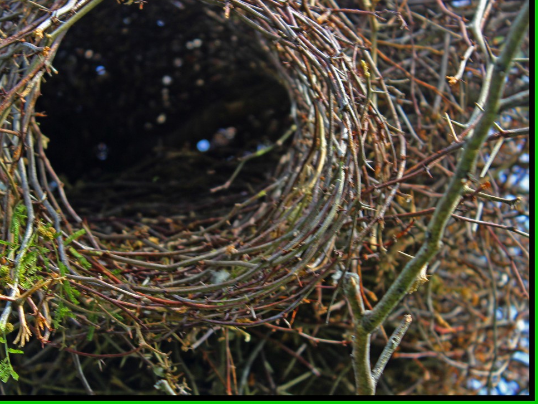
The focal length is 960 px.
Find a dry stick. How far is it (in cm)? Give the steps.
Location: (438, 218)
Edges: (357, 390), (527, 1)
Apparent size = sqrt((527 - 357)^2 + (390 - 1)^2) = 425 px
True size ≈ 16.0 cm
Depth = focal length * true size / apparent size = 960 * 16.0 / 425 = 36.1 cm
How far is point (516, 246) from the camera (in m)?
0.52
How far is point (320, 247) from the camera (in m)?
0.40
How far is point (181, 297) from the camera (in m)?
0.40
